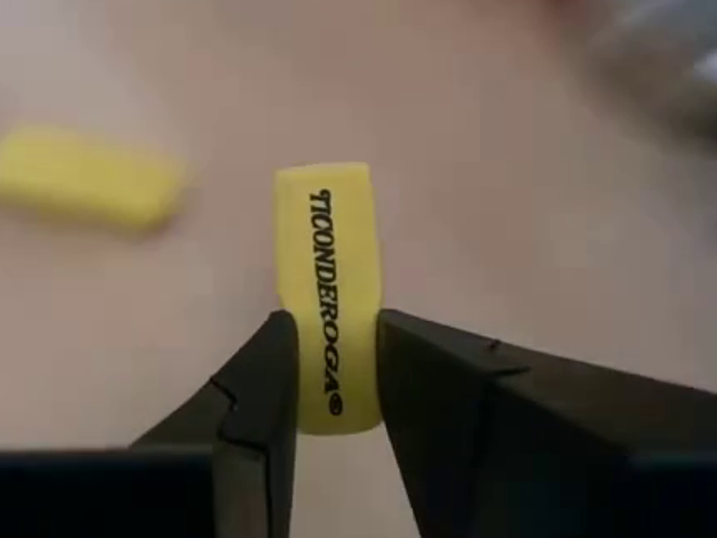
### How wide do my fingers need to spread to hold the yellow eraser located at [323, 206] in centimetres? A rough figure will do. Write numbers in words.
two centimetres

